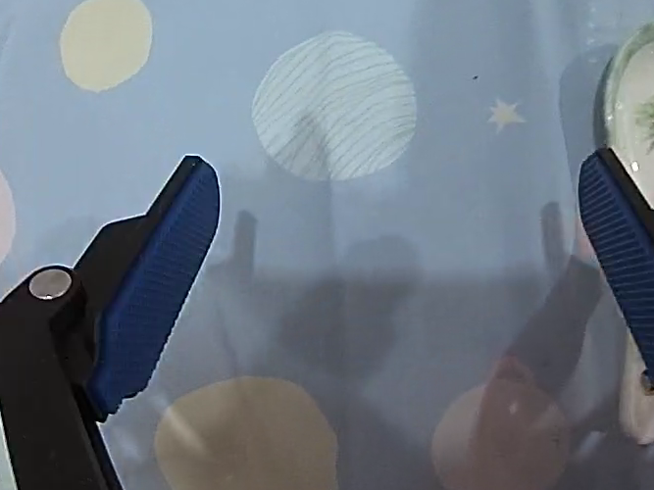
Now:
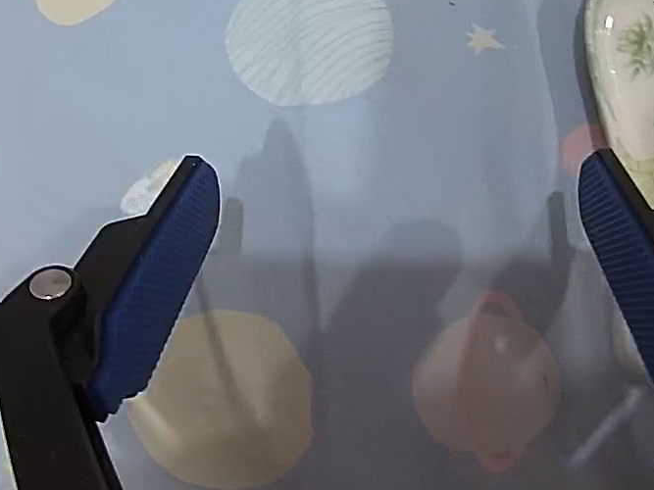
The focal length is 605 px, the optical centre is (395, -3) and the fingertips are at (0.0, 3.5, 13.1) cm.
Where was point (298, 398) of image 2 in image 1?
[324, 459]
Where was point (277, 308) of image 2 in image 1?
[306, 373]
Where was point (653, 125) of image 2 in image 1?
out of view
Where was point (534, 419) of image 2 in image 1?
[545, 476]
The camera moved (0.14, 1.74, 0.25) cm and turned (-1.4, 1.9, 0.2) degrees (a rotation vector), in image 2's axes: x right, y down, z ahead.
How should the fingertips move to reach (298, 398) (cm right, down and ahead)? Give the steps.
In image 1: (324, 459)
Lens distortion: too large to triangulate
Depth ~ 11.5 cm
Right of the camera ~ -2.2 cm
Down from the camera ~ 9.2 cm
Offset = (right, down, depth) - fingertips = (-2.2, 9.2, 11.5) - (0.0, 3.5, 13.1) = (-2.2, 5.7, -1.6) cm
Between the fingers? no
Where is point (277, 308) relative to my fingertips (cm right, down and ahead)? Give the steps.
In image 1: (306, 373)
Lens distortion: too large to triangulate
Depth ~ 12.8 cm
Right of the camera ~ -2.8 cm
Down from the camera ~ 7.4 cm
Offset = (right, down, depth) - fingertips = (-2.8, 7.4, 12.8) - (0.0, 3.5, 13.1) = (-2.8, 3.9, -0.3) cm
Between the fingers? no
